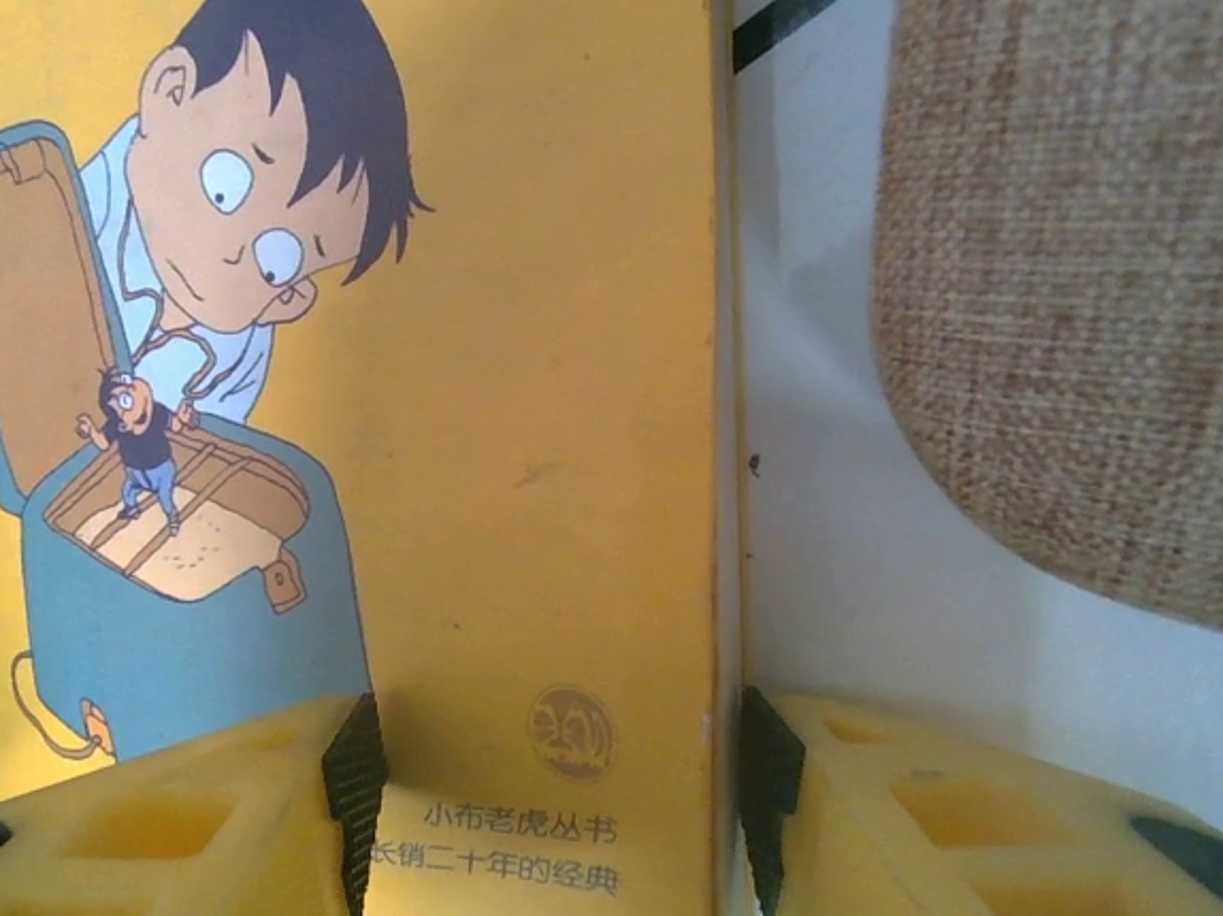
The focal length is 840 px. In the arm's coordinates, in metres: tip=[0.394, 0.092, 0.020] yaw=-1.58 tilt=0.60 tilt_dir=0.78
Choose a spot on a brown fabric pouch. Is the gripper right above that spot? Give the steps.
Brown fabric pouch: pixel (1053, 226)
Going straight down, the gripper lands at: (559, 737)
Offset right in the image ≈ 0.045 m
Offset up in the image ≈ 0.047 m
Image right, in the arm's axes = (cos(yaw), sin(yaw)) = (cos(-1.58), sin(-1.58)) = (-0.009, -1.000)
Image up, in the arm's axes = (-sin(yaw), cos(yaw)) = (1.000, -0.009)
Move = offset right × image right + offset up × image up = 0.045 × (-0.009, -1.000) + 0.047 × (1.000, -0.009) = (0.047, -0.045) m
New position = tip + move = (0.394, 0.092) + (0.047, -0.045) = (0.441, 0.047) m
Distance to move = √(0.047² + (-0.045)²) = 0.065 m
Lined up (within 0.02 m)? 0.065 ≥ 0.02, so no
